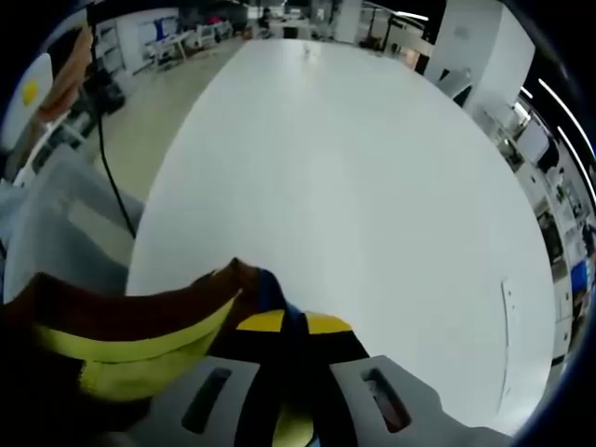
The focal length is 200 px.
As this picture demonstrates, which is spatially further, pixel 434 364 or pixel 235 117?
pixel 235 117

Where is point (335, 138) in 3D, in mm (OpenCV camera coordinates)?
(69, -145, 304)

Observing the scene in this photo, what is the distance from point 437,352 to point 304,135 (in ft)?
1.20

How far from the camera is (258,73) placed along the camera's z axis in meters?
0.46

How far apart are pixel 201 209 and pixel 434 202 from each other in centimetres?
33.6

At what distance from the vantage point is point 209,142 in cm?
28.2

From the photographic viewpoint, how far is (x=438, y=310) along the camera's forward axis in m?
0.17

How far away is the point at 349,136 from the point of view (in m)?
0.31

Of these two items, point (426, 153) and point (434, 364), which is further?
point (426, 153)

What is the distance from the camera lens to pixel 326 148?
0.29 m

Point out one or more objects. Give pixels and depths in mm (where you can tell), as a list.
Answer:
- small pale strip [507,317]
- garment [122,322]
- table [372,167]: 277 mm

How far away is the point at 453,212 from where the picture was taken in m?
0.25

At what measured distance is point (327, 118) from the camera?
1.102 feet

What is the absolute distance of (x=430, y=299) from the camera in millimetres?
182

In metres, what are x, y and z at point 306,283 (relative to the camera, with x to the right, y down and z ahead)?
(0.012, 0.057, 0.187)

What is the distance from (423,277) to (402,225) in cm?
7.1

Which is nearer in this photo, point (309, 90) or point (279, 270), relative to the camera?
point (279, 270)

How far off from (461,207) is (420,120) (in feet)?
0.97
